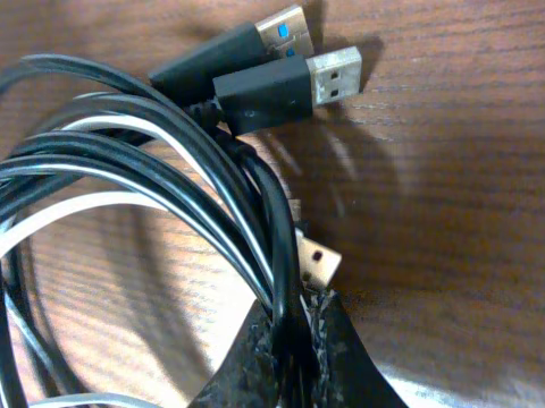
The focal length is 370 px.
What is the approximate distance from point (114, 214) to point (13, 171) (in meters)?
0.037

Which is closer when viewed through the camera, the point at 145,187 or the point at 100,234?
the point at 145,187

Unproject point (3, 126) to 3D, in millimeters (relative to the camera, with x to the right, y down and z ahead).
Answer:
(-109, -32, 152)

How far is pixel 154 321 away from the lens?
0.415 feet

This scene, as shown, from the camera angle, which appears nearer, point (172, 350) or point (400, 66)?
point (400, 66)

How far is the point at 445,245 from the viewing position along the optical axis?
8.5 centimetres

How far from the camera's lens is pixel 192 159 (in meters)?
0.084

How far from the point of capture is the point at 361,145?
92 millimetres

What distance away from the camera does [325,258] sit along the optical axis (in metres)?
0.091

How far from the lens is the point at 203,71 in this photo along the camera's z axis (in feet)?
0.295

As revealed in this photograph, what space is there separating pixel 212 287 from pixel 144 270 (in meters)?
0.028

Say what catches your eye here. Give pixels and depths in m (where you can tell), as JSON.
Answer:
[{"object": "cables", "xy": [156, 124]}, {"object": "smaller plug", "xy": [316, 264], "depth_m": 0.091}]

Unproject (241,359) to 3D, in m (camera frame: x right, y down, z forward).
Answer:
(-0.005, 0.027, 0.065)

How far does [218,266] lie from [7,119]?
0.364ft

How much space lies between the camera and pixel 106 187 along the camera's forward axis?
0.129 m

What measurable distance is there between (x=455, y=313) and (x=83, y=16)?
149 millimetres

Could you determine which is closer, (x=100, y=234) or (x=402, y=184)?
(x=402, y=184)

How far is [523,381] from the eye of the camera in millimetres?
80
